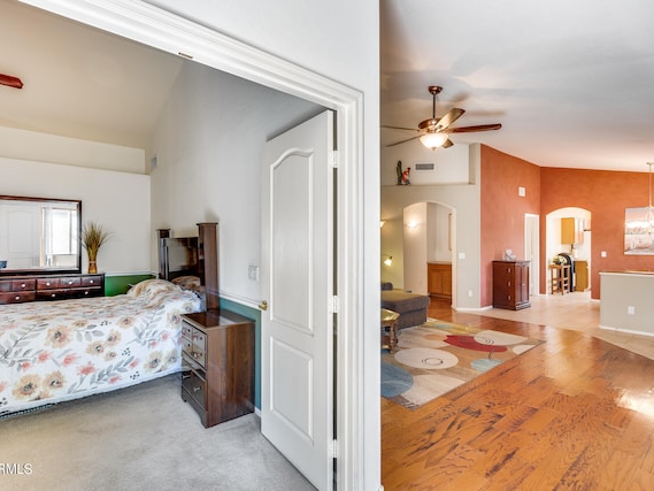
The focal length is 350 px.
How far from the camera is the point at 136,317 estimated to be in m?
3.05

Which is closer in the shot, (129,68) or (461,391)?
(461,391)

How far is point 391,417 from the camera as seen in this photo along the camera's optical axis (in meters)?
2.73

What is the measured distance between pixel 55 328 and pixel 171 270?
169 cm

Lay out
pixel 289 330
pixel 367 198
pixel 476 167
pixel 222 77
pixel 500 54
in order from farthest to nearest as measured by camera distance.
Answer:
pixel 476 167, pixel 222 77, pixel 500 54, pixel 289 330, pixel 367 198

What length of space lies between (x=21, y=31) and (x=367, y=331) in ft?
16.0

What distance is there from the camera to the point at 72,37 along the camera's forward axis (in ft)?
12.9

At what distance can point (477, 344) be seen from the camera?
461cm

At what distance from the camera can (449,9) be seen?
7.96 ft

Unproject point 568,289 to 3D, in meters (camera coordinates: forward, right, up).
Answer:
(9.62, 6.52, -1.18)

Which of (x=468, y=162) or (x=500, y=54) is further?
(x=468, y=162)

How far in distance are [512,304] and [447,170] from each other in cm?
286

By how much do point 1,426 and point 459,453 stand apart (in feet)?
10.7

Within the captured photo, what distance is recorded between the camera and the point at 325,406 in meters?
1.86

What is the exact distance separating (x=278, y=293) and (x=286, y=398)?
0.65 meters

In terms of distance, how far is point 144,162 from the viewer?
6.12m

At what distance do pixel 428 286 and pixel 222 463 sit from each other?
6.90 meters

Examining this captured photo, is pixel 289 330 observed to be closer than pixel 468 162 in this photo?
Yes

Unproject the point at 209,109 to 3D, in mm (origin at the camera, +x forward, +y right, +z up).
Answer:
(3841, -1300, 1501)

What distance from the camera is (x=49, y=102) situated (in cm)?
473

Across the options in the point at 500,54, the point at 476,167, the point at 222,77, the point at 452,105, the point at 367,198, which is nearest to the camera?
the point at 367,198

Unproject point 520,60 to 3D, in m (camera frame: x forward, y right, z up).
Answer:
(3.11, 1.69, 1.63)

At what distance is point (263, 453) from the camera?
2.26 metres
